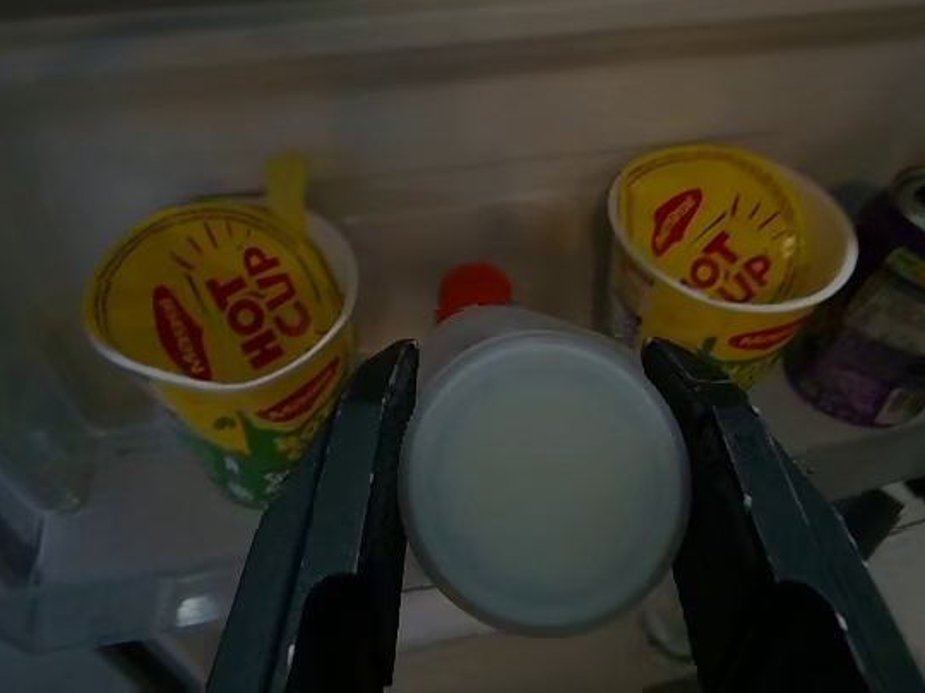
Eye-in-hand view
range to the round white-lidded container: 8.5 centimeters
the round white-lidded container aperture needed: 3.6 centimeters
